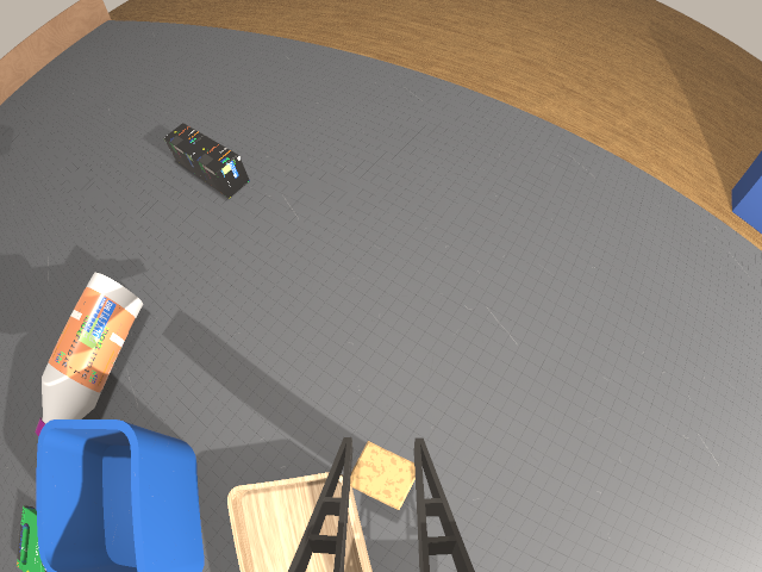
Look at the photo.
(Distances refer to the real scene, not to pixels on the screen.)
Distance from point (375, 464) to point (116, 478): 232 mm
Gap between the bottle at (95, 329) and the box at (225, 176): 136 mm
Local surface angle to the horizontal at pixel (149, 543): 89°
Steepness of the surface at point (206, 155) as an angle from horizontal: 0°
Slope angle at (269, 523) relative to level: 0°
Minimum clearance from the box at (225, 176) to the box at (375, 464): 281 mm
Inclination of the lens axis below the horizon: 61°
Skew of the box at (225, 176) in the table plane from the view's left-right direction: 38°
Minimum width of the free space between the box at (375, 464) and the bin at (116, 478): 124 mm
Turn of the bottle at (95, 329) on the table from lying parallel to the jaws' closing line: 73°
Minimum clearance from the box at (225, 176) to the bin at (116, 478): 235 mm
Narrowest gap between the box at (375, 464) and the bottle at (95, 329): 225 mm
